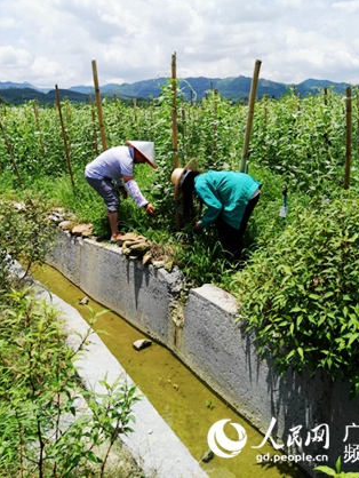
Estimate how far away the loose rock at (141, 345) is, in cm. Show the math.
Endpoints: (133, 348), (150, 340)
True span ≈ 20.9 cm
Span in the image = √((150 − 133)² + (348 − 340)²) = 19 px
Focal length ≈ 420 px
Depth = focal length × true span / span in the image = 420 × 20.9 / 19 = 462.0 cm
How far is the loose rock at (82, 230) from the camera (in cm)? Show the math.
Endpoints: (71, 230), (92, 230)
True span ≈ 29.6 cm
Span in the image = 92 − 71 = 21 px
Depth = focal length × true span / span in the image = 420 × 29.6 / 21 = 592.0 cm
